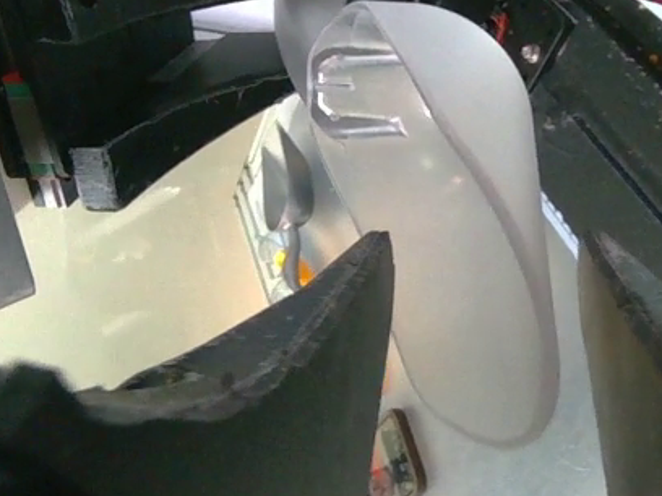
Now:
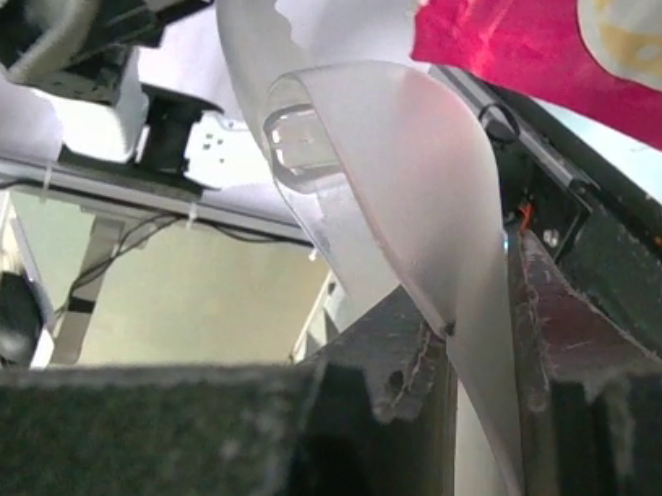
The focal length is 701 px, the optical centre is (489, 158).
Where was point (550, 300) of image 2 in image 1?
on the gripper
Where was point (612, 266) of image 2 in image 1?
[601, 87]
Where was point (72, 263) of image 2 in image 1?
out of view
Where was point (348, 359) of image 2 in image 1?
on the gripper
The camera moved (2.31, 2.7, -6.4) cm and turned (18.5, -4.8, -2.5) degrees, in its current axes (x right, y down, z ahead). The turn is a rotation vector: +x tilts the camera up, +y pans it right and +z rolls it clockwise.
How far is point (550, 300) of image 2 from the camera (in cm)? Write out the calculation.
Same point in image 1: it moves with the camera, so can't triangulate
Depth by eye: about 9.9 cm
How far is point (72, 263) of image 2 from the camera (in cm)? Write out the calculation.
Same point in image 1: out of view, so can't triangulate
Depth by eye: about 80.4 cm
